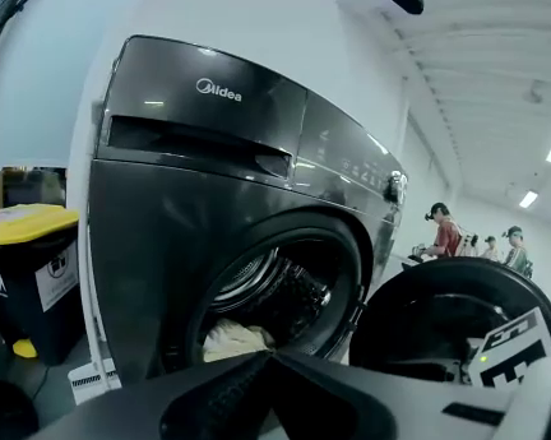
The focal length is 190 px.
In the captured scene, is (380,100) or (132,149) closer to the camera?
(132,149)

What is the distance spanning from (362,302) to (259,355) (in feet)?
1.385

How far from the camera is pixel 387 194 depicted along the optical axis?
1.201 feet

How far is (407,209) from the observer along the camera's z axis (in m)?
2.585

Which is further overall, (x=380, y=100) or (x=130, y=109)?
(x=380, y=100)

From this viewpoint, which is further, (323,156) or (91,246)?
(323,156)

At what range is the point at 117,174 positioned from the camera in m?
0.143

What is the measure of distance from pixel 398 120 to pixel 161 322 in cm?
237.5

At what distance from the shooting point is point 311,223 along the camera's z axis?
0.287 metres

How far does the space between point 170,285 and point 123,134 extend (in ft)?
0.516

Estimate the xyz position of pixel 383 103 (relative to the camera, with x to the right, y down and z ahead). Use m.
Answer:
(0.953, -1.066, 1.530)

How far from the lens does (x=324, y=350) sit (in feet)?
1.420

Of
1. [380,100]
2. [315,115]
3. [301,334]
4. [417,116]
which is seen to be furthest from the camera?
[417,116]

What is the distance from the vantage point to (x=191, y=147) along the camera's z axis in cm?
17.5

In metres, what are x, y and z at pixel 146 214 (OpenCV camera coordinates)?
(-0.121, -0.008, 0.161)

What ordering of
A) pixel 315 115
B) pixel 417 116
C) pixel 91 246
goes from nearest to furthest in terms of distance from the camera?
1. pixel 91 246
2. pixel 315 115
3. pixel 417 116

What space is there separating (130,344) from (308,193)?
29.5 cm

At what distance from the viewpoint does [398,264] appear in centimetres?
126.5

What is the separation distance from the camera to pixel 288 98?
8.36 inches

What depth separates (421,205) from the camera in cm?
293.2

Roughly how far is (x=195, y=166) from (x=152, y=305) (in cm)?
15.8

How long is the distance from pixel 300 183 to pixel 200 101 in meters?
0.139

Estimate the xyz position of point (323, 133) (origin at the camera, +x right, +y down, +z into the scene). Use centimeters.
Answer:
(6.2, -11.4, 24.4)
